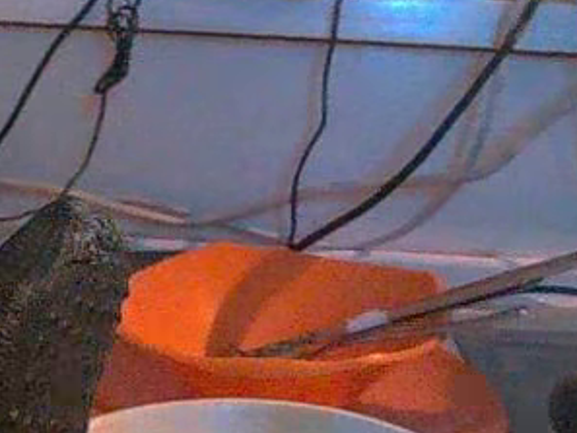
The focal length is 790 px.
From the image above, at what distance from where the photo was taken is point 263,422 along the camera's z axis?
11.21 inches

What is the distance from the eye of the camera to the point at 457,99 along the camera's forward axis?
1.857 ft

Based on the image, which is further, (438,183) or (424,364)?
(438,183)

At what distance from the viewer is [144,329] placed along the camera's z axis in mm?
417

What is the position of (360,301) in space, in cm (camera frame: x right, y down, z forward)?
(4.3, 5.3, 48.7)

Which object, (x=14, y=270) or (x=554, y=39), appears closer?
(x=14, y=270)

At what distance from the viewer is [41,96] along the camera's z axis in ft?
1.929

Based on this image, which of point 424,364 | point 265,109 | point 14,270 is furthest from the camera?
point 265,109

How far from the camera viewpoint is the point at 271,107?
575 millimetres

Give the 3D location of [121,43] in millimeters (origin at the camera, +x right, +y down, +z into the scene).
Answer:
(-113, -116, 521)

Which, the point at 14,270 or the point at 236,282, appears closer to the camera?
the point at 14,270

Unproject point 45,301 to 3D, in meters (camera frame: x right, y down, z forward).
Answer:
(-0.024, 0.008, 0.079)

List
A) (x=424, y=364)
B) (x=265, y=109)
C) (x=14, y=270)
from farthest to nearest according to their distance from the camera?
1. (x=265, y=109)
2. (x=424, y=364)
3. (x=14, y=270)

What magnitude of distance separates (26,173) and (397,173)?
28.5 centimetres

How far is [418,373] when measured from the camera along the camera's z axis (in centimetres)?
46.5

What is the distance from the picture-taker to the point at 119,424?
27.0 cm

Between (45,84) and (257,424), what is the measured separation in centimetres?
38.7

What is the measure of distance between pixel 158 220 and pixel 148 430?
1.086 feet

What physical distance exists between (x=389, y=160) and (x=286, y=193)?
3.17 inches

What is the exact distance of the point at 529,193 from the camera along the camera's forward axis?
0.588 m

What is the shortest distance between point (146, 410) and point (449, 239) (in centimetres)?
37.5

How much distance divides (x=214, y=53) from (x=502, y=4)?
208mm

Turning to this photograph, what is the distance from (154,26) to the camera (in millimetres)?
562
